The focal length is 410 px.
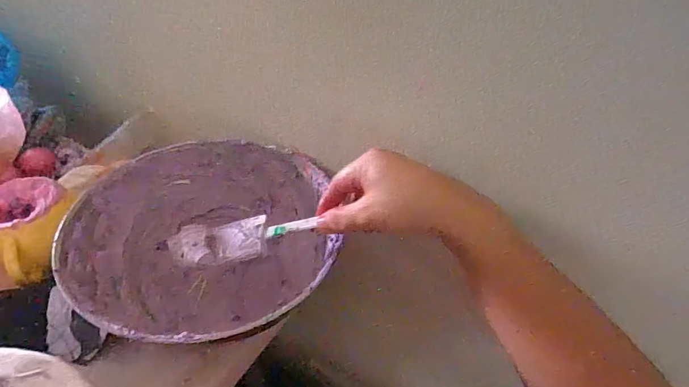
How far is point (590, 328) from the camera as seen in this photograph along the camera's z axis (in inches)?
11.94

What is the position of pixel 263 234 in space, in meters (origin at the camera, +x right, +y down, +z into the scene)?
(-0.072, 0.037, 0.361)

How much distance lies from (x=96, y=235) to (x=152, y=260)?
0.195ft

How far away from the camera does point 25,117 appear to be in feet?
1.856

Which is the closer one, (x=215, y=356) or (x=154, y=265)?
(x=215, y=356)

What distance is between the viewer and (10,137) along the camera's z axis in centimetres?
47.3

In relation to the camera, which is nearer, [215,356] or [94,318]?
[94,318]

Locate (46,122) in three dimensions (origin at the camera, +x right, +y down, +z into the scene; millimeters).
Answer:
(-416, -99, 567)

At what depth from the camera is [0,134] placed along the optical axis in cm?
45.6

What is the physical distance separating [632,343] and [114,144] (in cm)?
59.9

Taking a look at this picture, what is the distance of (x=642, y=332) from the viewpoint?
278 mm

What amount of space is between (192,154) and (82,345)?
21.3 centimetres

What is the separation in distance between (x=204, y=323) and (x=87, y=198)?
0.163m

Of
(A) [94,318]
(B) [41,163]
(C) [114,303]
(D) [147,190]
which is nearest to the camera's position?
(A) [94,318]

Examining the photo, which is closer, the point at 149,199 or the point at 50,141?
the point at 149,199

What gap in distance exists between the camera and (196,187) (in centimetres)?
46.6

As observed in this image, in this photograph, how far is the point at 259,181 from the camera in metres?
0.474

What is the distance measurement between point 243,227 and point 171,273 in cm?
11.5

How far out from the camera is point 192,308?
15.53 inches

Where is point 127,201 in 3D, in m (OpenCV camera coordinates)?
(-0.224, 0.009, 0.419)

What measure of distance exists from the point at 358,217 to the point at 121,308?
0.229 metres

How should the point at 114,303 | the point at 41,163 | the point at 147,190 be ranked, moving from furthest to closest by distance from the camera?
the point at 41,163, the point at 147,190, the point at 114,303

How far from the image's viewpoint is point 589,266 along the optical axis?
1.018ft
